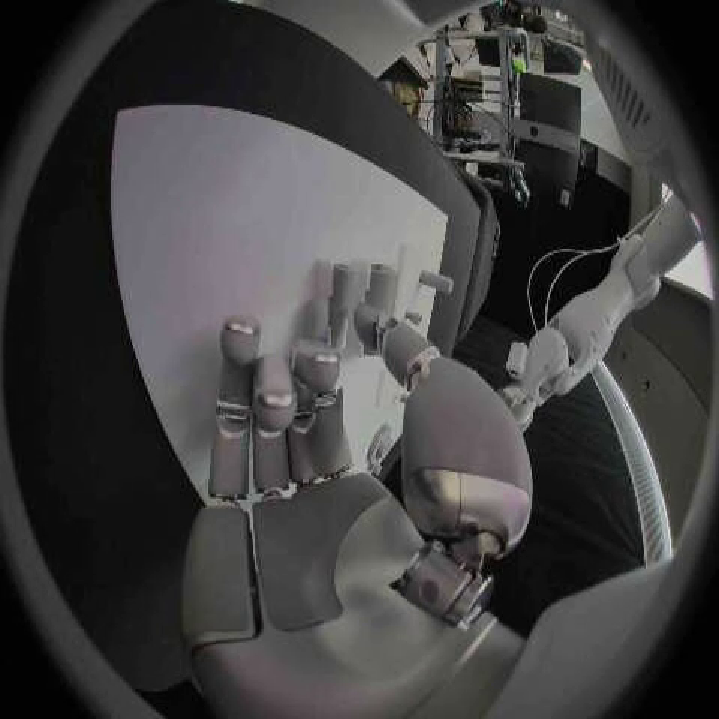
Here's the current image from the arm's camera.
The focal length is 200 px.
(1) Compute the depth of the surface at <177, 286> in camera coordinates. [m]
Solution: 0.068 metres
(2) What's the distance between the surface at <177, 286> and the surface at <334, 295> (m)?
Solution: 0.093 metres
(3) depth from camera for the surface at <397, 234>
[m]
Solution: 0.181 metres
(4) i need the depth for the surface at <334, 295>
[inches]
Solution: 5.2 inches
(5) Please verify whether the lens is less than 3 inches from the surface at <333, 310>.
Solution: no
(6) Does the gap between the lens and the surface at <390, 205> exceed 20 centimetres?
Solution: no
